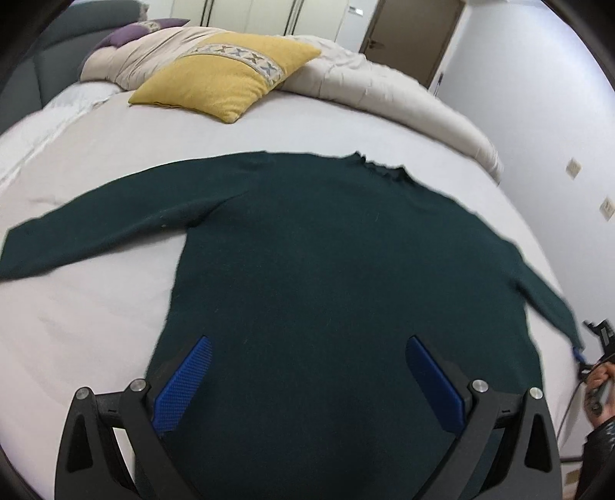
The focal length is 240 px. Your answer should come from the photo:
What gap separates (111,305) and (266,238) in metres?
0.157

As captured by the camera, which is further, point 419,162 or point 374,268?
point 419,162

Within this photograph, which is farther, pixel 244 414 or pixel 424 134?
pixel 424 134

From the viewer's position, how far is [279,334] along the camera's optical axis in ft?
0.545

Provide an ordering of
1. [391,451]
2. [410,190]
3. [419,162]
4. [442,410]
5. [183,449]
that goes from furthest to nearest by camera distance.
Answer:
1. [419,162]
2. [410,190]
3. [391,451]
4. [183,449]
5. [442,410]

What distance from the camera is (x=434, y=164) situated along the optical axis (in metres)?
0.482

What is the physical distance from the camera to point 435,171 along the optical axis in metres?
0.455

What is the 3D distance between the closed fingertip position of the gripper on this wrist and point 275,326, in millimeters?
47

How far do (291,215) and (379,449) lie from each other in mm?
228

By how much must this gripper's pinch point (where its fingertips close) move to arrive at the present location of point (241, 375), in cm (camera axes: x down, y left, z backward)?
(3.9, 4.4, -1.1)

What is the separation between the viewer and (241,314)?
0.168 metres

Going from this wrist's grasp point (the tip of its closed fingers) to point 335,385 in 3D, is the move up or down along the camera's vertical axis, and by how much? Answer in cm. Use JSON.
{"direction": "down", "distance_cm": 5.0}

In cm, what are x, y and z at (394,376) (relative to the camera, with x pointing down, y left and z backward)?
(8.8, -6.9, -16.4)

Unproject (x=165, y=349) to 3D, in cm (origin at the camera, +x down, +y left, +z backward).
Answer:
(5.9, 10.1, -13.8)

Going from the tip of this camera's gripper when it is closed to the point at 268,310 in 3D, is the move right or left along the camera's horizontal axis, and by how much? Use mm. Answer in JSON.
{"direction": "left", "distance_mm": 30}

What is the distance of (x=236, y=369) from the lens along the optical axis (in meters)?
0.144

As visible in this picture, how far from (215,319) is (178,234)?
100 millimetres

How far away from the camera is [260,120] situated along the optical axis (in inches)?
16.09

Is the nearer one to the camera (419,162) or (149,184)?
(149,184)

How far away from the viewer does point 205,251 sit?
19.3cm

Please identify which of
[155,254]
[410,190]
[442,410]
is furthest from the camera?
[410,190]

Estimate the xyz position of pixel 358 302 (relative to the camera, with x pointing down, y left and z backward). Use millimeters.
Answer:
(31, -43, -199)

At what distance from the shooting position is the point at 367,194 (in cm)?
30.2

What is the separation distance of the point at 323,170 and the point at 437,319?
24.1cm

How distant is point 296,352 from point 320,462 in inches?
3.27

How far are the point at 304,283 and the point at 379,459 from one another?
15.5cm

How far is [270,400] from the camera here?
13.6cm
